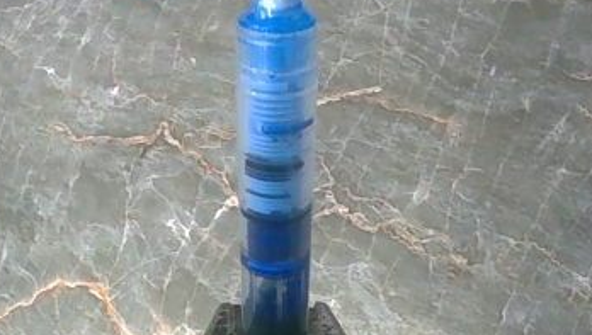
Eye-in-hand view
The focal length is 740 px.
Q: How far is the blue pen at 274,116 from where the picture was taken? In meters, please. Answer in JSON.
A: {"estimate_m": 0.087}
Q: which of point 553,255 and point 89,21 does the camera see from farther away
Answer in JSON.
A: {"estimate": "point 89,21"}
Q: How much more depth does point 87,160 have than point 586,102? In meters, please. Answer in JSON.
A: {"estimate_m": 0.086}
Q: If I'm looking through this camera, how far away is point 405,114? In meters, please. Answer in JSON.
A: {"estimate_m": 0.240}
